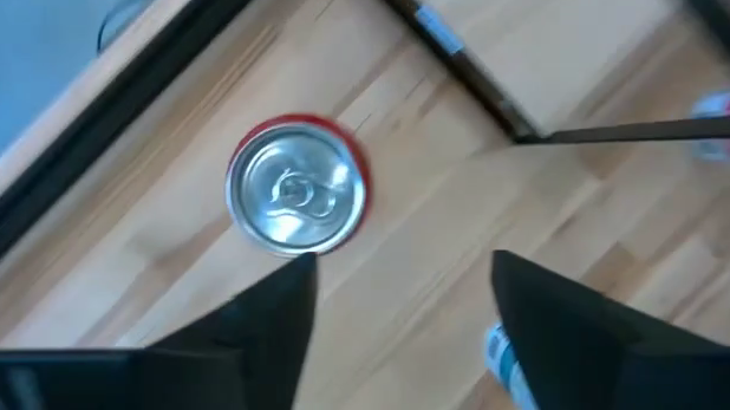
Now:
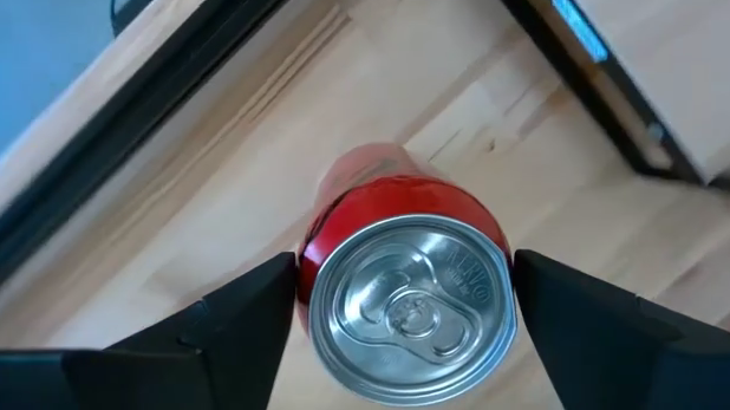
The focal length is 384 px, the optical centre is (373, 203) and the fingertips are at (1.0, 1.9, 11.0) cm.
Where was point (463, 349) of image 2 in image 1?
[331, 212]
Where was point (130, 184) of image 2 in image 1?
[111, 166]
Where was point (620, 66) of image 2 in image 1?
[470, 55]
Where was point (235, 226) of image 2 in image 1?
[196, 197]
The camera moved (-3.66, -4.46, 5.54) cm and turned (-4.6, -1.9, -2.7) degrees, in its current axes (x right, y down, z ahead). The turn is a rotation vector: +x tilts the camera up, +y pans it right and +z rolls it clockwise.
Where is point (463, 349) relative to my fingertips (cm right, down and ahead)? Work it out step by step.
Same point in image 1: (331, 212)
Lens distortion: small
With the camera's turn undone = (331, 212) rotated by (4.6, 1.9, 2.7) degrees = (344, 179)
Disparity in y = 179 − 349 = -170 px
Pixels from centre = 179 − 203 = -24 px
Depth = (focal length × move down − pixels from centre × move ahead) ÷ disparity = (384 × (-4.46) − (-24) × 5.54) ÷ (-170) = (-1712.64 − (-132.96)) ÷ (-170) = -1579.68 ÷ (-170) = 9.3 cm
Right of the camera = (x − centre x) × depth ÷ focal length = (463 − 373) × 9.3 ÷ 384 = 2.2 cm
Down from the camera = (y − centre y) × depth ÷ focal length = (349 − 203) × 9.3 ÷ 384 = 3.5 cm
From the fingertips = (right, down, depth) − fingertips = (2.2, 3.5, 9.3) − (1.0, 1.9, 11.0) = (1.2, 1.6, -1.7) cm
If I closed now, would that point be between the fingertips? yes
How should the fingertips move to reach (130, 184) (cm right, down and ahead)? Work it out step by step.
Same point in image 1: (111, 166)
Lens distortion: small
With the camera's turn undone = (111, 166) rotated by (4.6, 1.9, 2.7) degrees = (129, 124)
Disparity in y = 124 − 184 = -60 px
Pixels from centre = 124 − 203 = -79 px
Depth = (focal length × move down − pixels from centre × move ahead) ÷ disparity = (384 × (-4.46) − (-79) × 5.54) ÷ (-60) = (-1712.64 − (-437.66)) ÷ (-60) = -1274.98 ÷ (-60) = 21.2 cm
Right of the camera ≈ -13.6 cm
Down from the camera ≈ -1.0 cm
From the fingertips = (right, down, depth) − fingertips = (-13.6, -1.0, 21.2) − (1.0, 1.9, 11.0) = (-14.6, -2.9, 10.2) cm
If I closed now, would that point be between the fingertips? no
